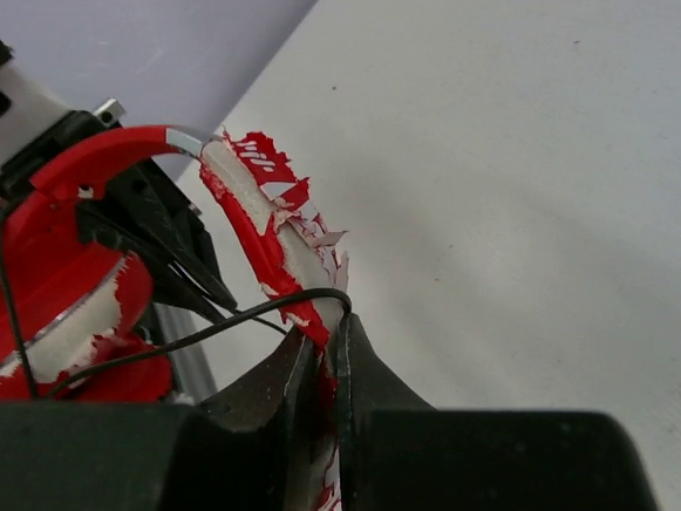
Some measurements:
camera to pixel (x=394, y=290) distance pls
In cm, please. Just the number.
44.7
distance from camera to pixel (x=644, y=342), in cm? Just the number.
29.9
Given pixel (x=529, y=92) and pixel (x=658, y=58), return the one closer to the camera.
pixel (x=658, y=58)
